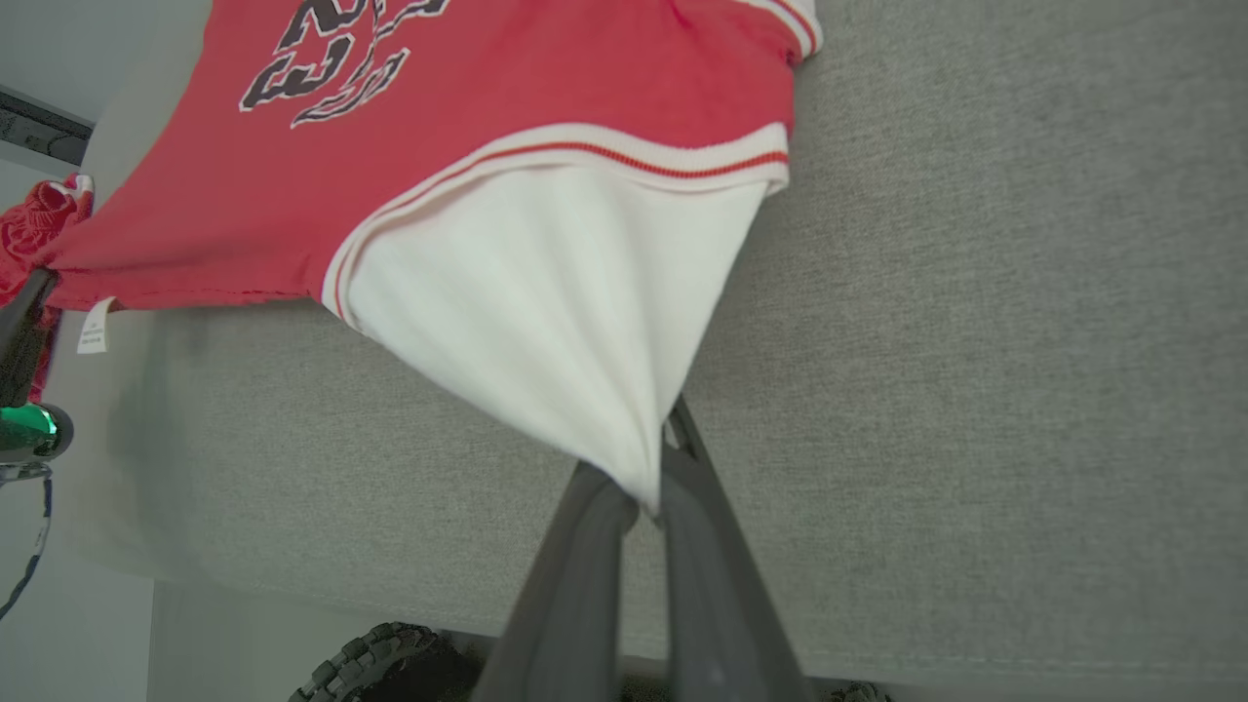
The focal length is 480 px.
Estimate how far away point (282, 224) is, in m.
0.204
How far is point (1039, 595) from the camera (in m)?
0.125
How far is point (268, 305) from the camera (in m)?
0.244
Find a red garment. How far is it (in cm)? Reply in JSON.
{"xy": [362, 100], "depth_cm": 20.7}
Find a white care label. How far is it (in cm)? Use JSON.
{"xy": [93, 342], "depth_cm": 25.1}
